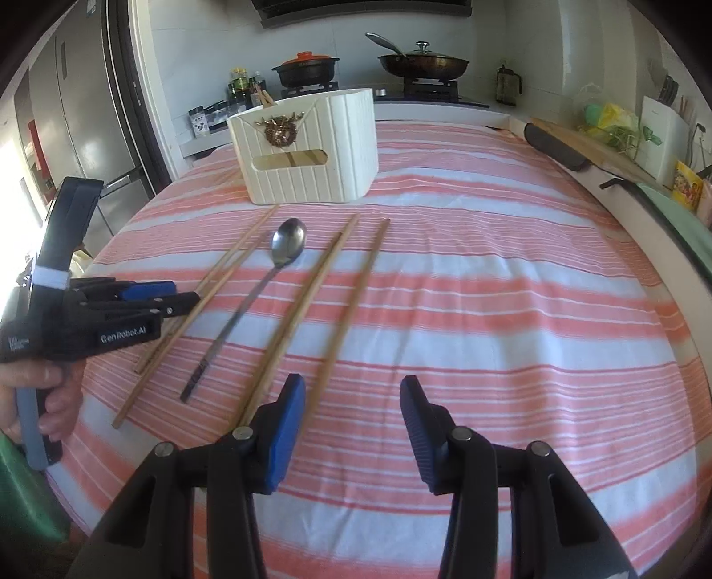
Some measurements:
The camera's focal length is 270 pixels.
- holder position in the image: column 311, row 178
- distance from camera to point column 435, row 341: 0.165 m
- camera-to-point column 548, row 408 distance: 0.120 m
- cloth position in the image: column 512, row 311
